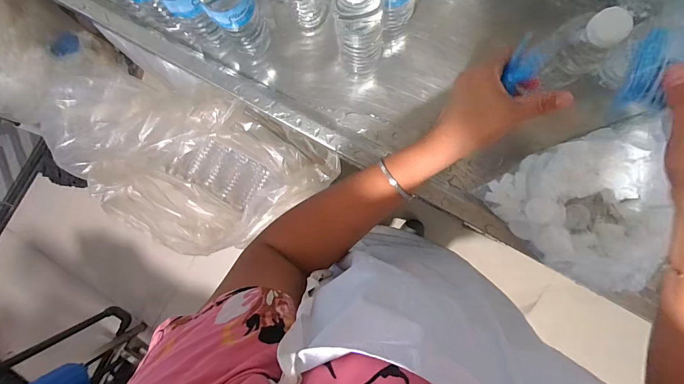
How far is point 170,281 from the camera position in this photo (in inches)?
68.31

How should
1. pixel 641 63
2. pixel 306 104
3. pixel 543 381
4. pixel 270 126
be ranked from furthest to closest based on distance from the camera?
1. pixel 270 126
2. pixel 306 104
3. pixel 641 63
4. pixel 543 381

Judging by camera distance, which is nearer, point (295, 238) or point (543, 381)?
point (543, 381)

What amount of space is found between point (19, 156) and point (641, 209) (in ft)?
6.807

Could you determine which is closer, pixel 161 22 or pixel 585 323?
pixel 161 22

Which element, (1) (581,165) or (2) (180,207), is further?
(2) (180,207)

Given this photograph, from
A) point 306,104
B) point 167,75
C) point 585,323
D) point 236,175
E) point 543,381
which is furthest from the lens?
point 585,323

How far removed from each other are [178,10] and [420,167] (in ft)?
1.140

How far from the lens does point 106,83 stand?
81.6 cm

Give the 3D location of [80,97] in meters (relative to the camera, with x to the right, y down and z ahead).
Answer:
(-0.607, -0.220, 0.789)

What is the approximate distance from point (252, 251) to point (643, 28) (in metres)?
0.542

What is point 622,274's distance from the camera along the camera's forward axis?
1.416ft

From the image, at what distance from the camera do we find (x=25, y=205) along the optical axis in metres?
1.503

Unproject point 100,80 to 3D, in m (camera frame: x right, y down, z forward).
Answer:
(-0.588, -0.272, 0.828)

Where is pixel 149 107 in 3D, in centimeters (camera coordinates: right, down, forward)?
(-46.7, -20.5, 83.0)

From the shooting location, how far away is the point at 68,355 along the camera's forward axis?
3.949ft

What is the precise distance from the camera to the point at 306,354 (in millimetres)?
209

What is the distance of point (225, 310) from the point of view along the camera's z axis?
0.867ft

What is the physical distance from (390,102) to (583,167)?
0.846 feet

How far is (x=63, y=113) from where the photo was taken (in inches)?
28.85

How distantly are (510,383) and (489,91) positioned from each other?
0.238 meters

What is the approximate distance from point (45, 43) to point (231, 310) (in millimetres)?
1254

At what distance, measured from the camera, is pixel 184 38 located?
53.0 centimetres
